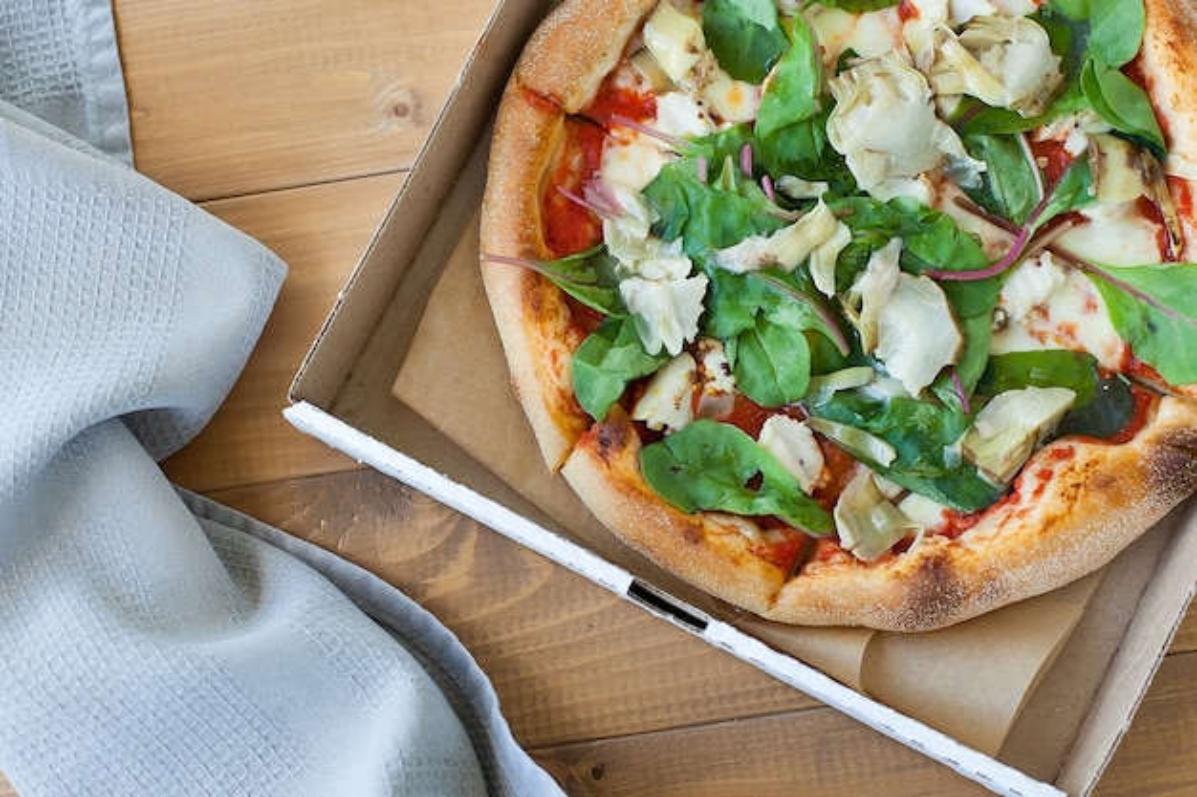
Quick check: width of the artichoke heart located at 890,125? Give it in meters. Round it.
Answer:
Probably around 0.05 meters.
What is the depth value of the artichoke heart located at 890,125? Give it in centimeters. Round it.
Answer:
79 centimeters.
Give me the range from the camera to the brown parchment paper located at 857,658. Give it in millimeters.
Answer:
Maybe 801 millimeters.
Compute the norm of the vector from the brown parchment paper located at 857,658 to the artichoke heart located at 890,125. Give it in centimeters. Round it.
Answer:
My estimate is 20 centimeters.
